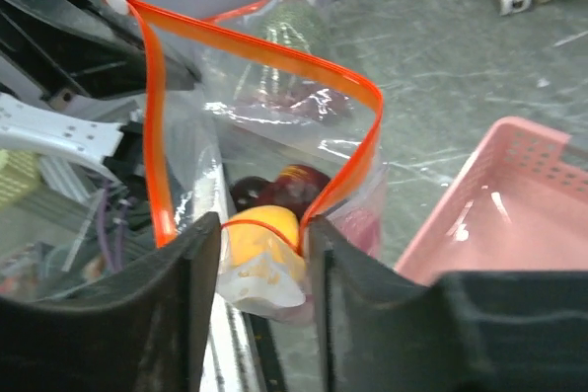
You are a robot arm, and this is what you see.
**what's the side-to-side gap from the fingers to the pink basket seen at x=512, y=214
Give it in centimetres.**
26.2 cm to the right

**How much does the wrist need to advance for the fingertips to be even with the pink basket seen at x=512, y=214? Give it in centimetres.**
Approximately 15.5 cm

